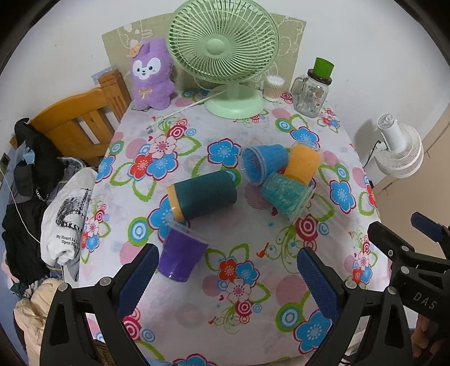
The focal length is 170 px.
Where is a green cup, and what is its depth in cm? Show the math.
Location: (287, 194)
Edge pixels: (263, 182), (305, 206)
Size in the image = √((305 - 263)² + (206 - 182)²) = 48 px
Real size ≈ 8.1 cm
Depth = focal length × real size / size in the image = 170 × 8.1 / 48 = 28.7 cm
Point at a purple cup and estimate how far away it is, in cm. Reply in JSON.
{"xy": [180, 255], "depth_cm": 22.3}
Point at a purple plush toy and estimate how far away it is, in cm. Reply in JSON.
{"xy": [152, 75], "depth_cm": 35.0}
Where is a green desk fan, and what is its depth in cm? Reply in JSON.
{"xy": [225, 56], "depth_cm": 23.6}
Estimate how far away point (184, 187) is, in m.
0.273
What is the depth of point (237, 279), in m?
0.265
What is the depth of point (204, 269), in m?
0.271
